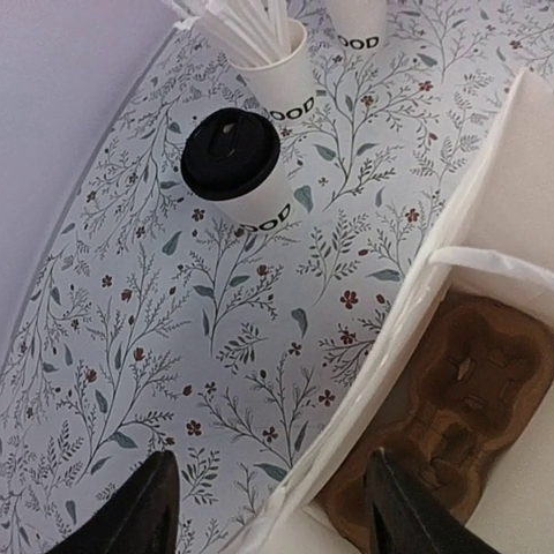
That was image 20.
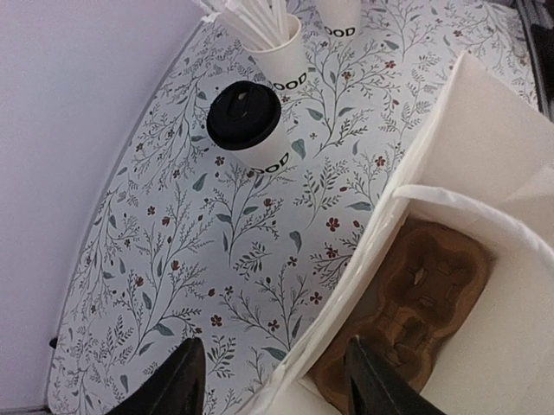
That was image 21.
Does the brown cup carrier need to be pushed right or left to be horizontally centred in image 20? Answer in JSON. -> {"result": "left"}
